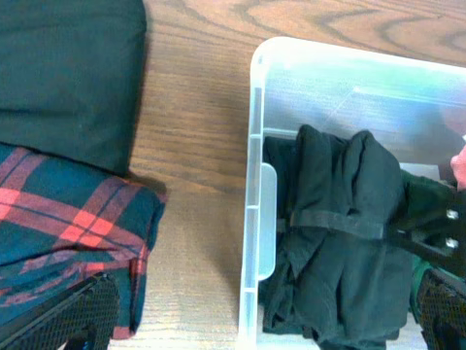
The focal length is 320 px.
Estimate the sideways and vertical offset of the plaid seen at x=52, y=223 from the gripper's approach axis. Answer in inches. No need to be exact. left 7, down 3
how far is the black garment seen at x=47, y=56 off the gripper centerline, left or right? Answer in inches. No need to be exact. left 8
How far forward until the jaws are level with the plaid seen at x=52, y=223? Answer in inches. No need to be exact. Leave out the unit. 6
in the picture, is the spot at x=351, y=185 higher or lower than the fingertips higher
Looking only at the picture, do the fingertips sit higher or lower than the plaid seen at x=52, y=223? lower
